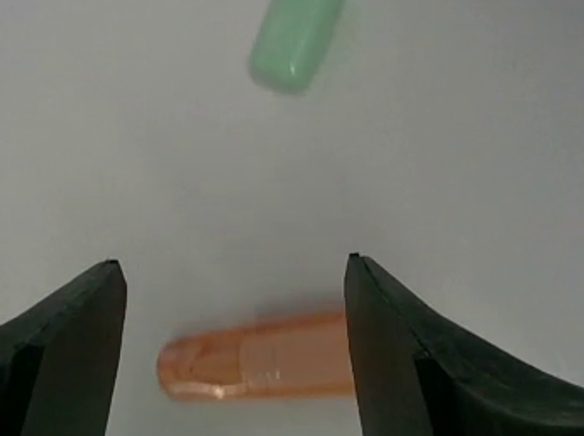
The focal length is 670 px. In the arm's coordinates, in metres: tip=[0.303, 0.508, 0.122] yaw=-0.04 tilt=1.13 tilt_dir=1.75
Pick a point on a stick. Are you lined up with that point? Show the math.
Stick: at (254, 360)
Spot straight below the gripper: (347, 292)
Gap right in the image ≈ -0.030 m
Gap up in the image ≈ -0.022 m
Image right, in the arm's axes = (cos(yaw), sin(yaw)) = (cos(-0.04), sin(-0.04)) = (0.999, -0.040)
Image up, in the arm's axes = (-sin(yaw), cos(yaw)) = (0.040, 0.999)
Move = gap right · image right + gap up · image up = -0.030 · (0.999, -0.040) + (-0.022) · (0.040, 0.999) = (-0.031, -0.021) m
Target = tip + move = (0.303, 0.508) + (-0.031, -0.021) = (0.272, 0.487) m
Length of the move = √((-0.031)² + (-0.021)²) = 0.037 m
Lined up (within 0.02 m)? 0.037 ≥ 0.02, so no
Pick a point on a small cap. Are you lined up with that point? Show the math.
Small cap: at (300, 26)
Spot straight below the gripper: (347, 292)
Gap right in the image ≈ -0.010 m
Gap up in the image ≈ 0.094 m
Image right, in the arm's axes = (cos(yaw), sin(yaw)) = (cos(-0.04), sin(-0.04)) = (0.999, -0.040)
Image up, in the arm's axes = (-sin(yaw), cos(yaw)) = (0.040, 0.999)
Move = gap right · image right + gap up · image up = -0.010 · (0.999, -0.040) + 0.094 · (0.040, 0.999) = (-0.006, 0.094) m
Target = tip + move = (0.303, 0.508) + (-0.006, 0.094) = (0.297, 0.602) m
Length of the move = √((-0.006)² + 0.094²) = 0.094 m
Lined up (within 0.02 m)? 0.094 ≥ 0.02, so no
